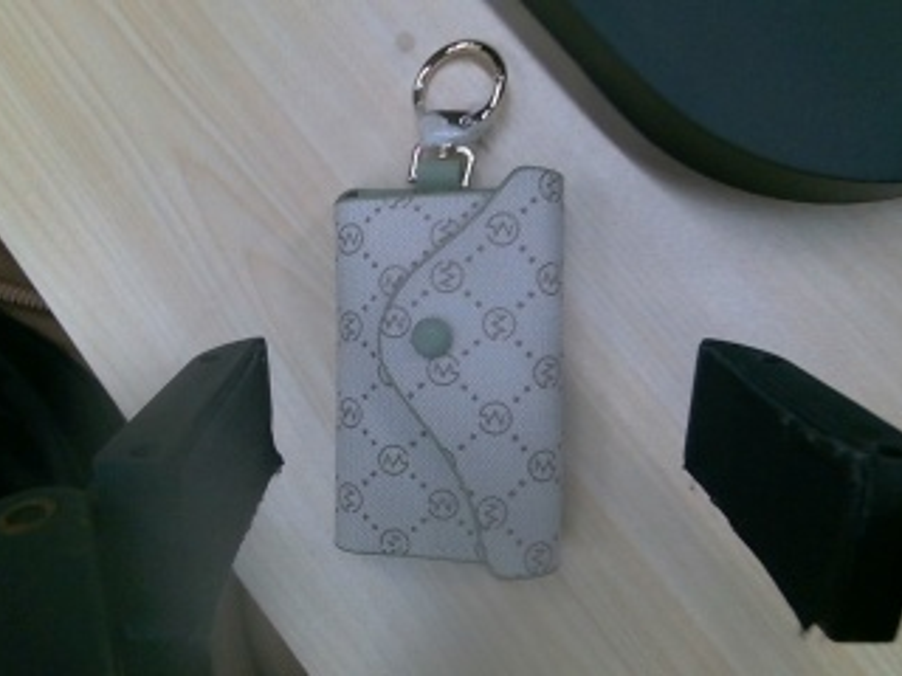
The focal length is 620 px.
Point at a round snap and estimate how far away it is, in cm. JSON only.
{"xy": [432, 339], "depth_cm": 15.8}
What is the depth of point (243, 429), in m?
0.087
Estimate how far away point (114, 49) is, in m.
0.207
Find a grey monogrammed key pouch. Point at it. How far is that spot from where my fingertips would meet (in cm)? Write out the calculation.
Where the fingertips would meet: at (473, 373), depth ≈ 11.2 cm
Grey monogrammed key pouch: at (449, 471), depth ≈ 16.5 cm
Ahead = object depth − fingertip depth = 16.5 − 11.2 = 5.3 cm
Right of the fingertips ≈ -0.2 cm
Down from the fingertips ≈ 3.0 cm
Straight-line distance = √(ahead² + right² + down²) = √(5.3² + (-0.2)² + 3.0²) = 6.1 cm
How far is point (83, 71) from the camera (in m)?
0.209
